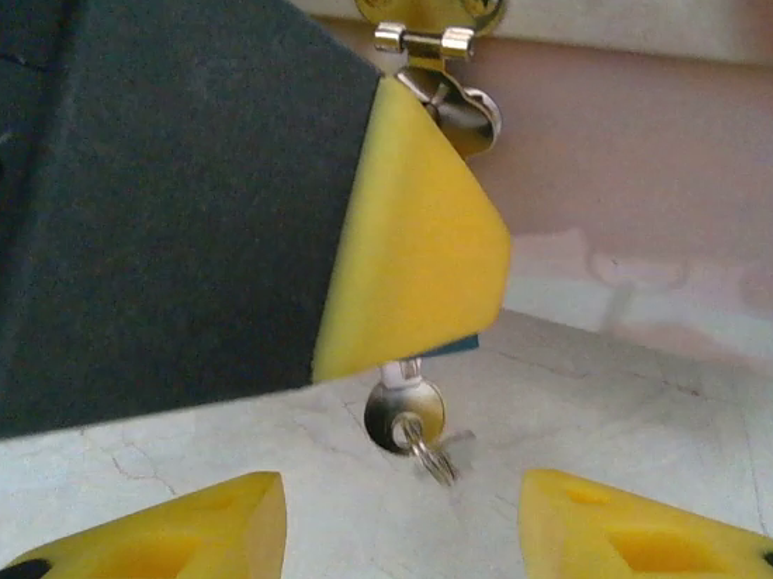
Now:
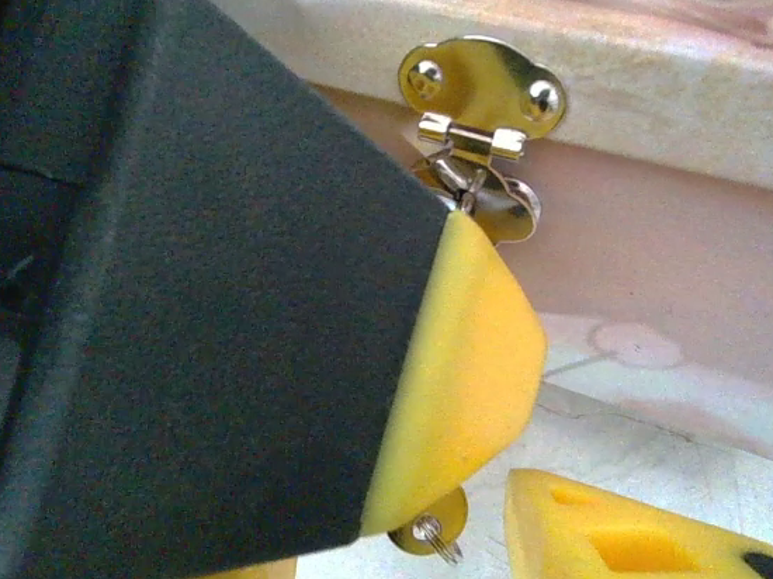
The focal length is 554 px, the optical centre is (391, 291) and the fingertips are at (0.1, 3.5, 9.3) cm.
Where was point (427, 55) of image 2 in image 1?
out of view
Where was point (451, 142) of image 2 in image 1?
[406, 50]
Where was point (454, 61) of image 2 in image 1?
out of view
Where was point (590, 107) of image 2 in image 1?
out of view
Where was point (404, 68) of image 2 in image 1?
out of view
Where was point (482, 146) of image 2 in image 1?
[434, 49]
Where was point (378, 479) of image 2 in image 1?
[326, 328]
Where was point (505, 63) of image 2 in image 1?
out of view
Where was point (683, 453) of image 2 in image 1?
[691, 408]
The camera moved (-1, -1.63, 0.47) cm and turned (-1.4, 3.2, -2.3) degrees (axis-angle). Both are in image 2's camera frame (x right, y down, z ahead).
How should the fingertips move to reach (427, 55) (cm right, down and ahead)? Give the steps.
Match in image 1: out of view, so can't triangulate
Depth ~ 7.6 cm
Right of the camera = (x - centre x) * depth / focal length = (427 - 391) * 7.6 / 554 = 0.5 cm
Down from the camera = (y - centre y) * depth / focal length = (55 - 291) * 7.6 / 554 = -3.2 cm
Offset = (right, down, depth) - fingertips = (0.5, -3.2, 7.6) - (0.1, 3.5, 9.3) = (0.4, -6.7, -1.7) cm
Between the fingers? no
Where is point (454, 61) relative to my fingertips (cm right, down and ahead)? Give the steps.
Match in image 1: out of view, so can't triangulate
Depth ~ 7.5 cm
Right of the camera = (x - centre x) * depth / focal length = (454 - 391) * 7.5 / 554 = 0.9 cm
Down from the camera = (y - centre y) * depth / focal length = (61 - 291) * 7.5 / 554 = -3.1 cm
Offset = (right, down, depth) - fingertips = (0.9, -3.1, 7.5) - (0.1, 3.5, 9.3) = (0.8, -6.6, -1.8) cm
Between the fingers? no
